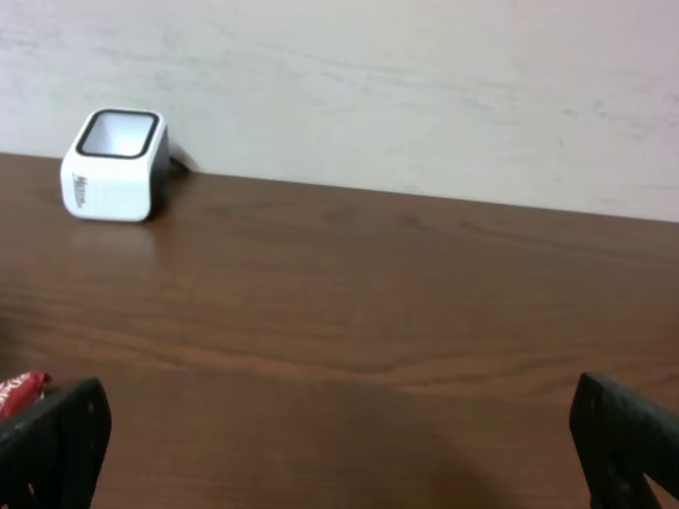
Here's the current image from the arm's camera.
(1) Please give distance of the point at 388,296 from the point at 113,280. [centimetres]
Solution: Best guess: 23.8 centimetres.
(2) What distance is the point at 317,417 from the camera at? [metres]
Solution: It's about 0.291 metres away.
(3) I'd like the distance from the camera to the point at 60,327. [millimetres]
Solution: That's 336 millimetres.
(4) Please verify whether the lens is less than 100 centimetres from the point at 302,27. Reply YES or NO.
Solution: YES
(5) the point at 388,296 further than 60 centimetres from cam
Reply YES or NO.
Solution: NO
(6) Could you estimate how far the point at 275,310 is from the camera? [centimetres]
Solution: 37.7 centimetres or so.
